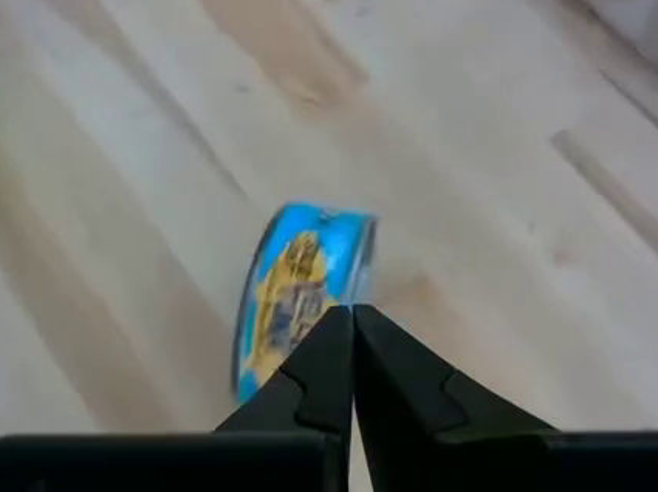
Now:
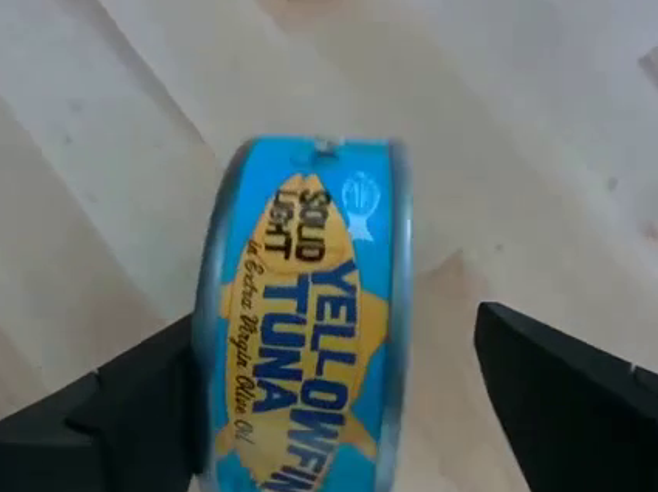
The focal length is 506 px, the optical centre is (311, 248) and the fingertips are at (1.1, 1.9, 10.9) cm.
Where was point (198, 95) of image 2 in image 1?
[244, 164]
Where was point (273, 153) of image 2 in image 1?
[295, 218]
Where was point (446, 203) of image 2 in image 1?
[414, 238]
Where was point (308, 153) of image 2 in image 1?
[315, 220]
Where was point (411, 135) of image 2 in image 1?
[389, 193]
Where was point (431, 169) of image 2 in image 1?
[404, 215]
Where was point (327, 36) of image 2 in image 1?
[334, 126]
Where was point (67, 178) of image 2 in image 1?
[156, 221]
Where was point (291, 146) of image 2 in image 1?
[307, 215]
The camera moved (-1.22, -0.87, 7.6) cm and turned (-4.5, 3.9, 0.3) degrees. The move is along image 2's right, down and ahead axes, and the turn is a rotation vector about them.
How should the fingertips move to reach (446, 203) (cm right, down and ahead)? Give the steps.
In image 1: (414, 238)
Lens distortion: small
Corrected for the turn = (414, 238) rotated by (4.5, -3.9, -0.3) degrees = (379, 198)
Shift in x = 379 - 446 = -67 px
Pixels from centre = 379 - 311 = 68 px
Depth = (focal length * move right - pixels from centre * move ahead) / shift = (506 * (-1.22) - 68 * 7.6) / (-67) = (-617.32 - 516.8) / (-67) = -1134.12 / (-67) = 16.9 cm
Right of the camera = (x - centre x) * depth / focal length = (446 - 311) * 16.9 / 506 = 4.5 cm
Down from the camera = (y - centre y) * depth / focal length = (203 - 248) * 16.9 / 506 = -1.5 cm
From the fingertips = (right, down, depth) - fingertips = (4.5, -1.5, 16.9) - (1.1, 1.9, 10.9) = (3.4, -3.4, 6.0) cm
Is that point where the fingertips would close? no
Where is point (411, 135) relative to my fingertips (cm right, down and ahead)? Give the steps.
In image 1: (389, 193)
Lens distortion: small
Corrected for the turn = (389, 193) rotated by (4.5, -3.9, -0.3) degrees = (354, 153)
Shift in x = 354 - 411 = -57 px
Pixels from centre = 354 - 311 = 43 px
Depth = (focal length * move right - pixels from centre * move ahead) / shift = (506 * (-1.22) - 43 * 7.6) / (-57) = (-617.32 - 326.8) / (-57) = -944.12 / (-57) = 16.6 cm
Right of the camera = (x - centre x) * depth / focal length = (411 - 311) * 16.6 / 506 = 3.3 cm
Down from the camera = (y - centre y) * depth / focal length = (135 - 248) * 16.6 / 506 = -3.7 cm
From the fingertips = (right, down, depth) - fingertips = (3.3, -3.7, 16.6) - (1.1, 1.9, 10.9) = (2.2, -5.6, 5.7) cm
Is that point where the fingertips would close? no
